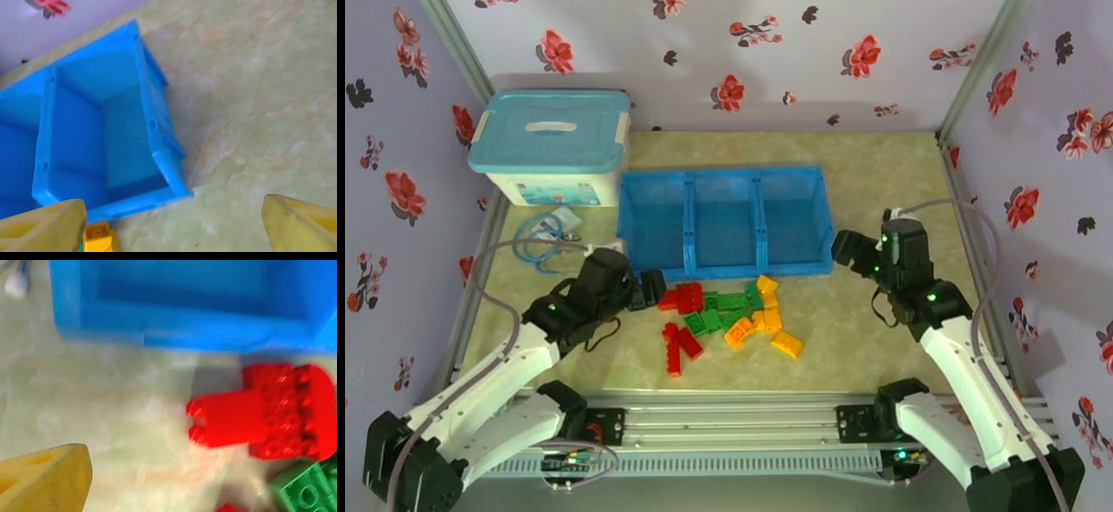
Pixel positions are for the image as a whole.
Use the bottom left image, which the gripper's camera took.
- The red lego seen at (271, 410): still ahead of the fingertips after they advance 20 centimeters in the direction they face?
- No
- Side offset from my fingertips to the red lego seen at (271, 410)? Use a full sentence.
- Centering the tool tip on the red lego seen at (271, 410) calls for a sideways translation of 33 millimeters right.
